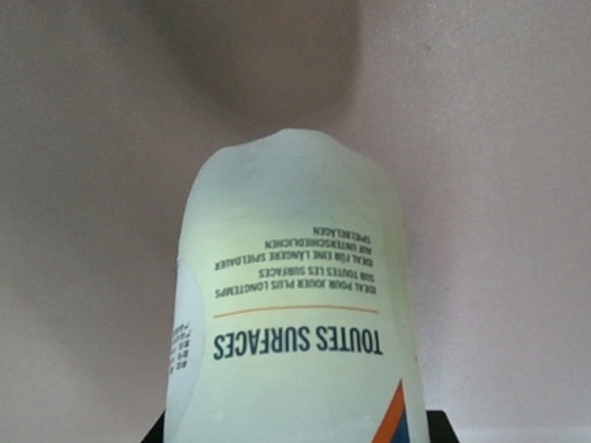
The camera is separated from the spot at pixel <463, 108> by 226 mm.
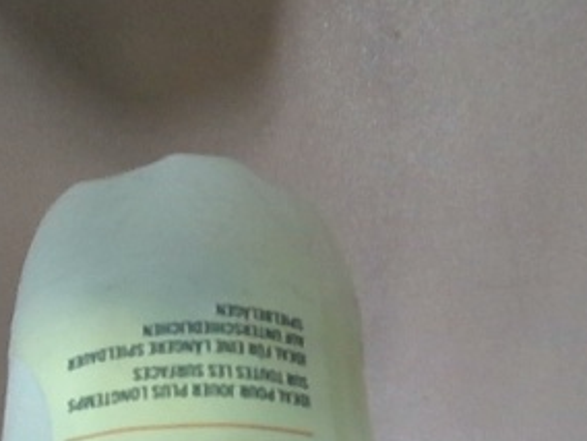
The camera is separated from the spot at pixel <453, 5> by 215 mm.
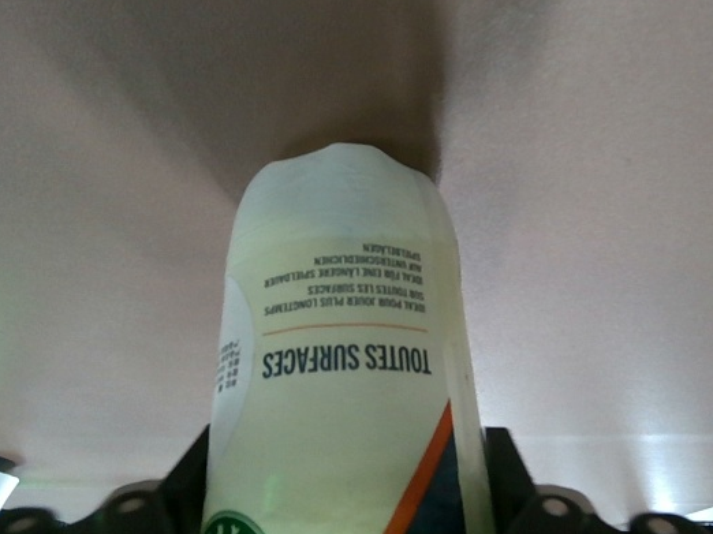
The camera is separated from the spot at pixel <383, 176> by 152 mm.
